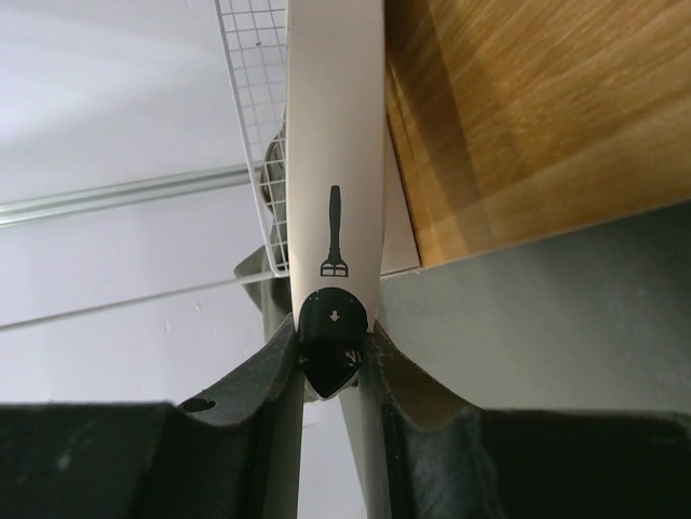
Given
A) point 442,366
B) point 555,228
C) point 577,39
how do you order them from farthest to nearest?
point 442,366, point 555,228, point 577,39

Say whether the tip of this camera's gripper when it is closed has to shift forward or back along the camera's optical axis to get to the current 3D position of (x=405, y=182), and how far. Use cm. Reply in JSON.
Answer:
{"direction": "forward", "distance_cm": 5.9}

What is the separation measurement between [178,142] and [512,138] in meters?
0.589

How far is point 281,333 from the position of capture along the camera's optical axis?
11.9 centimetres

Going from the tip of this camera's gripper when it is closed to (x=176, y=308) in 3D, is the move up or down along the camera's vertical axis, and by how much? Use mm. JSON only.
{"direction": "down", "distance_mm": 58}

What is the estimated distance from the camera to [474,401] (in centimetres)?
22.0

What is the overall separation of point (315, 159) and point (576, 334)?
0.101 metres

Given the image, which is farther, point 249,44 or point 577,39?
point 249,44

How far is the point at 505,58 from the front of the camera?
4.78 inches

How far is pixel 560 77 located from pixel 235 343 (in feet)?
2.299

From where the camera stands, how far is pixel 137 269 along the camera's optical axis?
0.717 m

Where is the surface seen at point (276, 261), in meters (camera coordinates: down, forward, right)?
(-0.001, 0.267, -0.043)

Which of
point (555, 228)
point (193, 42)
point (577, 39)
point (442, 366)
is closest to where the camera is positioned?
point (577, 39)

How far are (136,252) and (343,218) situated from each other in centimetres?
69.1

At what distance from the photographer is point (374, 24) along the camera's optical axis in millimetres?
134

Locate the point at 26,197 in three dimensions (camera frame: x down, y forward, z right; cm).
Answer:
(-10.4, 66.4, -50.6)

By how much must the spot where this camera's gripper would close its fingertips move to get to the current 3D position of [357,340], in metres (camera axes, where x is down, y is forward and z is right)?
(0.001, -0.031, 0.007)

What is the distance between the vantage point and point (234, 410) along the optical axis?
0.226 feet

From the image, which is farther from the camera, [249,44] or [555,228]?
[249,44]

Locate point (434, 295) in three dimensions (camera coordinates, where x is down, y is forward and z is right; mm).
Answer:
(18, 238, 50)

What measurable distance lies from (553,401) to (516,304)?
38mm

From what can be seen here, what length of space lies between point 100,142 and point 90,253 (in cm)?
22.8

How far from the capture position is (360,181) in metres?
0.129

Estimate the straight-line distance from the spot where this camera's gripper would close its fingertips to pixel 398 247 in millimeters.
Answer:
73

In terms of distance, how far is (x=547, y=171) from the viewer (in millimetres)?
116

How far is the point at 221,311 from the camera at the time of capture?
2.414 ft
